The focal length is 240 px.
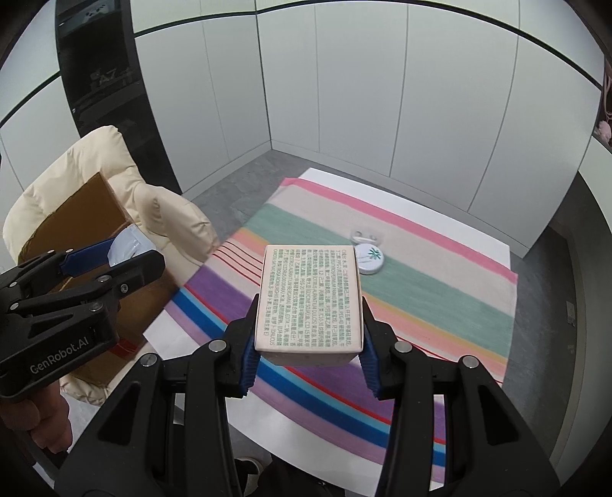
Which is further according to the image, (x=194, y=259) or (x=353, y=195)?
(x=353, y=195)

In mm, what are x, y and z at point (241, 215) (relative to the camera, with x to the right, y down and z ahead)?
(-338, -132, 1171)

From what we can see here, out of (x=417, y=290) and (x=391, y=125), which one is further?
(x=391, y=125)

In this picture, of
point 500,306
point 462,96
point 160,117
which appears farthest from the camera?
point 160,117

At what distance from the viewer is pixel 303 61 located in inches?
39.28

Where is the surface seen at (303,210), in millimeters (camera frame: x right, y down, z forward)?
(-7, -63, 482)

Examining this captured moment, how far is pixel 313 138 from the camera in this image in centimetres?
133.9

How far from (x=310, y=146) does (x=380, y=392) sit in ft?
4.889

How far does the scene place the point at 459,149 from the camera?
0.834m

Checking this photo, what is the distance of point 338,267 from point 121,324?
38.5 cm

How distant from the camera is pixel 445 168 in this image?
0.942 m

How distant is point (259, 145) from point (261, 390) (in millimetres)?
1545

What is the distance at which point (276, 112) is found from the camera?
4.503 ft

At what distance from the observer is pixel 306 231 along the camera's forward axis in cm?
44.3

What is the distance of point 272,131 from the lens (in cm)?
151.2

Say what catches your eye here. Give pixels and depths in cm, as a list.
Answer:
- box [309, 302]: 9.2 cm

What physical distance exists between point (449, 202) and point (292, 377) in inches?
44.69

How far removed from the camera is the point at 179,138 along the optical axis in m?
1.020
